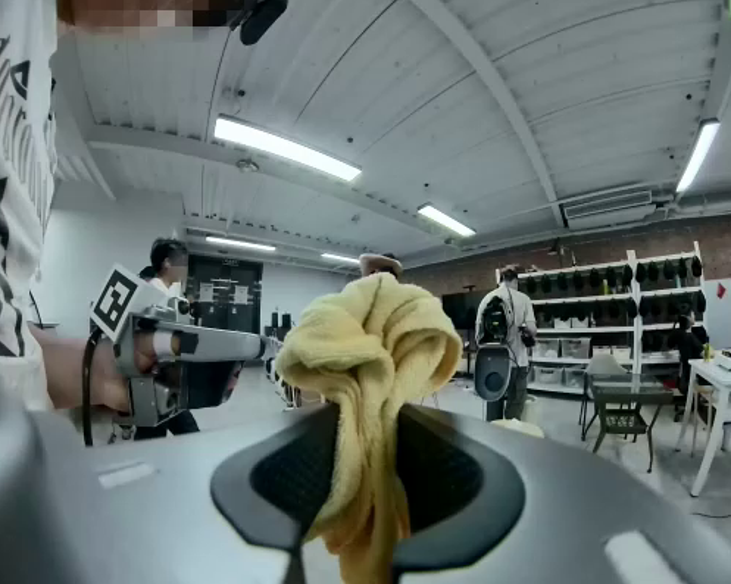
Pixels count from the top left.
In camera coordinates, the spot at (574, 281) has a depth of 243 cm.
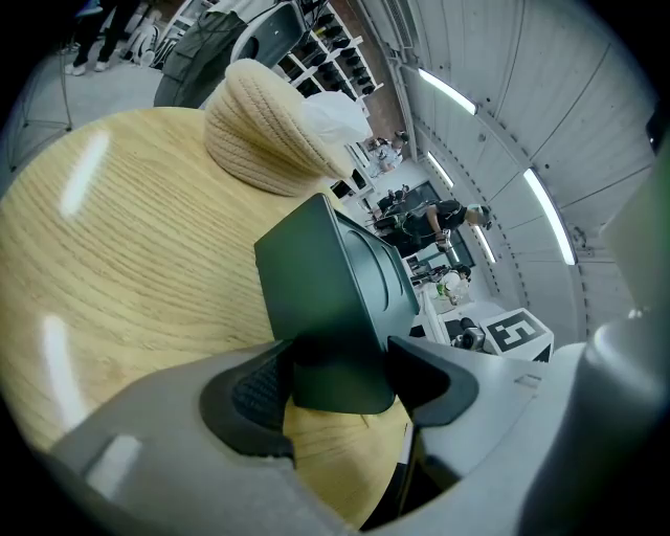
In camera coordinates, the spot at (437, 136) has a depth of 317 cm.
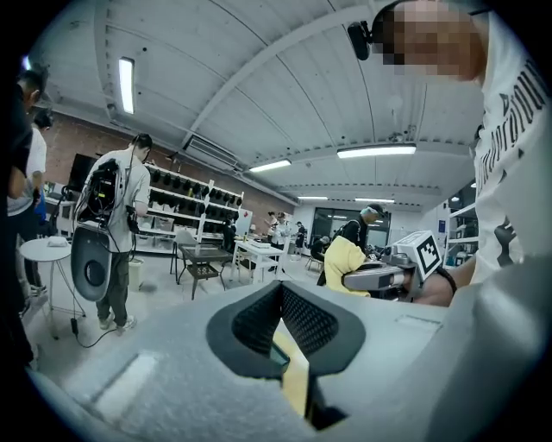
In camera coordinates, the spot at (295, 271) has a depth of 380 cm.
